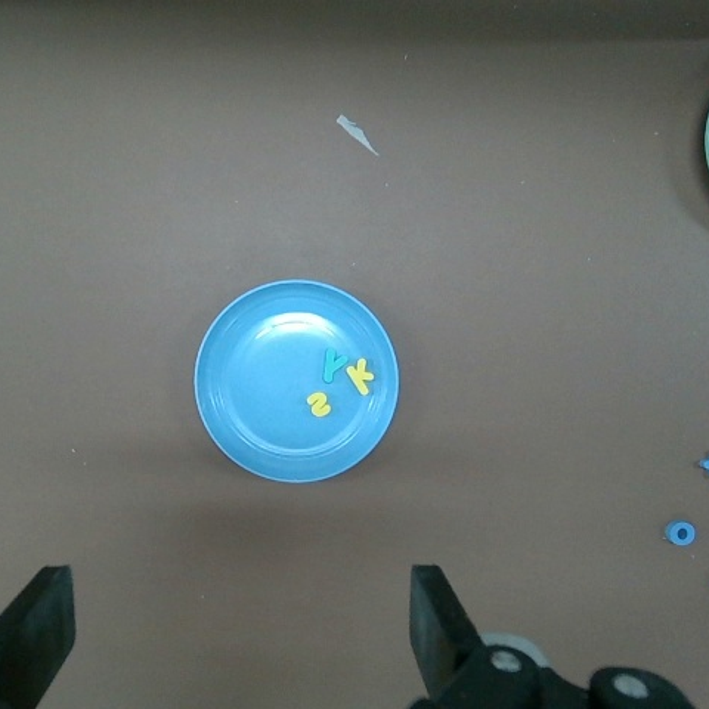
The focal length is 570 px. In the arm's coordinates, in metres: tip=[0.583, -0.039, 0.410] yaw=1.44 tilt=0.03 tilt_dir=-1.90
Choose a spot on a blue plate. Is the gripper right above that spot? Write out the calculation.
Blue plate: pixel (260, 383)
Where the gripper would land: (282, 389)
Error right in the picture ~ -0.022 m
Error up in the picture ~ 0.007 m
Picture right, in the arm's axes = (cos(yaw), sin(yaw)) = (cos(1.44), sin(1.44)) = (0.130, 0.991)
Picture up, in the arm's axes = (-sin(yaw), cos(yaw)) = (-0.991, 0.130)
Move = error right * picture right + error up * picture up = -0.022 * (0.130, 0.991) + 0.007 * (-0.991, 0.130) = (-0.010, -0.021) m
Target = tip + move = (0.583, -0.039) + (-0.010, -0.021) = (0.573, -0.060) m
Length of the move = sqrt((-0.010)**2 + (-0.021)**2) = 0.023 m
Lined up (within 0.02 m)? 0.023 >= 0.02, so no
